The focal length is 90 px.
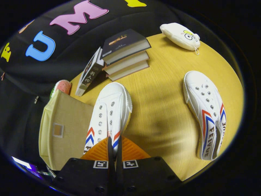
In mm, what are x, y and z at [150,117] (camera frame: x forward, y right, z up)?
(229, 54, -60)

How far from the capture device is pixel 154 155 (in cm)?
16.8

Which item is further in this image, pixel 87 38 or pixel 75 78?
pixel 75 78

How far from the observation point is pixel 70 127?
18.4 cm

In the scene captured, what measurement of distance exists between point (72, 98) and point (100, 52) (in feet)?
0.828

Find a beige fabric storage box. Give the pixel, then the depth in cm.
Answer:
[64,131], 16.2 cm

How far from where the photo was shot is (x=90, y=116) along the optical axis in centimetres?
27.3

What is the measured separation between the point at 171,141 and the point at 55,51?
0.919 meters

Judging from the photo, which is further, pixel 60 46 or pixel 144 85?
pixel 60 46

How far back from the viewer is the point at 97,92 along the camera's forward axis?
0.389 metres

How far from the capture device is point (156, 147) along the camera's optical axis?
0.594 feet

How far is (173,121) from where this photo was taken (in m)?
0.195

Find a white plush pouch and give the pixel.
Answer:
(179, 35)

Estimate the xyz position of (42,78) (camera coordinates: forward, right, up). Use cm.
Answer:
(56.7, -91.4, 26.8)

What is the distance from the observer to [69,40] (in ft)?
1.334

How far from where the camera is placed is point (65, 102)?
201 millimetres

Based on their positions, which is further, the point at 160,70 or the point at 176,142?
the point at 160,70

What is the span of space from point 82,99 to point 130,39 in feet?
1.311

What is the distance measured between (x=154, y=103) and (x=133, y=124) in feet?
0.293
